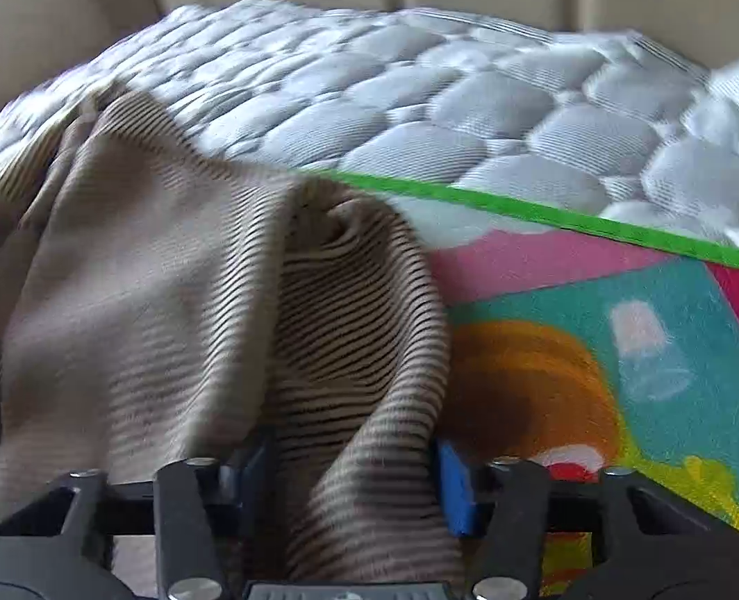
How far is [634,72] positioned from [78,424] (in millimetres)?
369

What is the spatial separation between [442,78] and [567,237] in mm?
183

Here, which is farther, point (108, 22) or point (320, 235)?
point (108, 22)

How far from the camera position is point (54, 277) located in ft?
0.533

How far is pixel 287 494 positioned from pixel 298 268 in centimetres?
7.3

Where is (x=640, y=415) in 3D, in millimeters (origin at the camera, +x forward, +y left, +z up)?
(147, -87, -36)

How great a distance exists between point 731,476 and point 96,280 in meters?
0.218

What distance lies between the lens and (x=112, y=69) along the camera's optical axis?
0.549m

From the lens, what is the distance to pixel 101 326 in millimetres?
151

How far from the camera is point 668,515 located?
7.2 cm

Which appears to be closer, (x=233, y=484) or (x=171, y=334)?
(x=233, y=484)

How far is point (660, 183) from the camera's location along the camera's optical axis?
23.5cm

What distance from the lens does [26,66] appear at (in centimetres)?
118.8

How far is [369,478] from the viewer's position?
0.388 ft

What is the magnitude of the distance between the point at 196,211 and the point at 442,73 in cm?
22.9

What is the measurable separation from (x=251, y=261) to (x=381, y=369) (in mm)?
52

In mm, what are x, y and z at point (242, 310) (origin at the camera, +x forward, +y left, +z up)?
(146, 36, -3)

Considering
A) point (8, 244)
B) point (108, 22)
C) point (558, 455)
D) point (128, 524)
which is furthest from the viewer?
point (108, 22)

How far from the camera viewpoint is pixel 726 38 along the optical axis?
282 millimetres

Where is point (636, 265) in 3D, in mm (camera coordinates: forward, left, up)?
(185, -105, 14)

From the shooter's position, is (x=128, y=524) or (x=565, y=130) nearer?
(x=128, y=524)

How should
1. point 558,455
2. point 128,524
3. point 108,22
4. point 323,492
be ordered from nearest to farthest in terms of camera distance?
1. point 128,524
2. point 323,492
3. point 558,455
4. point 108,22

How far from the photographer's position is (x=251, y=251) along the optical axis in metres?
0.160
